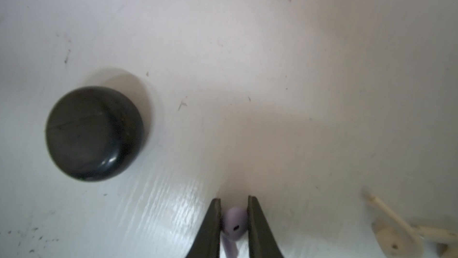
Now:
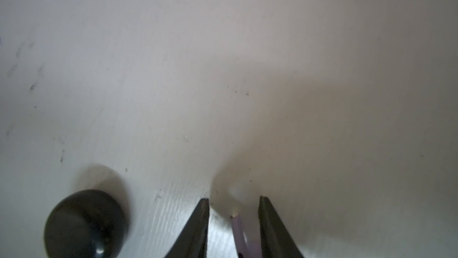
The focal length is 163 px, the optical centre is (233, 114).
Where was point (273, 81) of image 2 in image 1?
out of view
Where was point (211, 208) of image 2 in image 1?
[241, 118]
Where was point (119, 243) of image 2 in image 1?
[137, 147]
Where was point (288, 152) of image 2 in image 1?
[325, 63]
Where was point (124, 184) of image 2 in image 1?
[144, 90]
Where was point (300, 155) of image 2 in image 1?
[336, 66]
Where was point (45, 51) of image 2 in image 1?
out of view
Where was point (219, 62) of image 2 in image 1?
out of view
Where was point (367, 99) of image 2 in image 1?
[401, 16]
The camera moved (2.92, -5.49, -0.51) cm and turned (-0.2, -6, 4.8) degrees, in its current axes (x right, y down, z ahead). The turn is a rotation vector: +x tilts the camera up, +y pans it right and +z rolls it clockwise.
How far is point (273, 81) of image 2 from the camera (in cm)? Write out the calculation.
In image 1: out of view, so can't triangulate
Estimated depth ≈ 9.6 cm
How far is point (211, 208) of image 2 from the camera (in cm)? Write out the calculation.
In image 1: (241, 118)
Lens distortion: small, but non-square pixels can throw off triangulation
Estimated depth ≈ 10.4 cm
